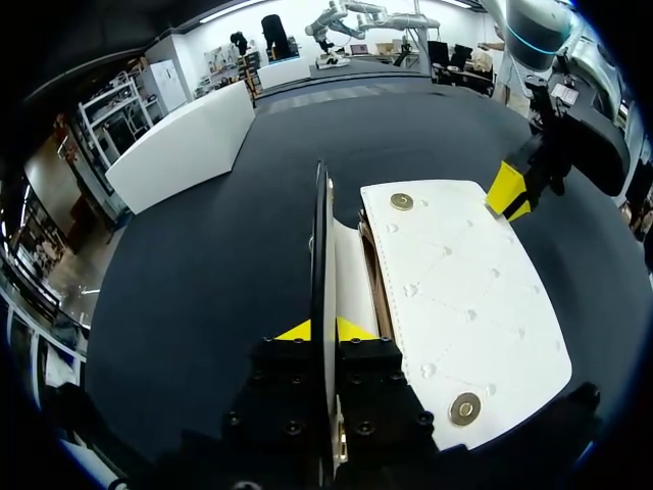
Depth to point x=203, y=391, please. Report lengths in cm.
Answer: Around 15 centimetres.
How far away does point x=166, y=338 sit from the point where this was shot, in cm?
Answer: Point x=166, y=338 sits about 18 centimetres away.
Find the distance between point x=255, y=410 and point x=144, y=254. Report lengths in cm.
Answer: It comes to 38 centimetres.
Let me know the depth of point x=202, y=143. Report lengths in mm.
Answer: Looks like 324 millimetres.
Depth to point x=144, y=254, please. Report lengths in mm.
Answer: Depth: 284 millimetres.
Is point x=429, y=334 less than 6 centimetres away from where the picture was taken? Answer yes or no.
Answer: no
